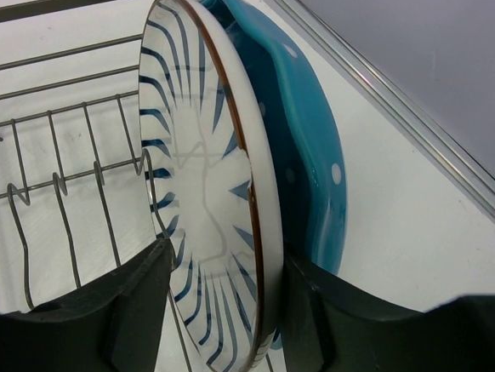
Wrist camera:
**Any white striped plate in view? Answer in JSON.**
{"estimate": true}

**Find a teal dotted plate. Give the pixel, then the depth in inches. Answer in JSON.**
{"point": [308, 158], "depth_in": 4.5}

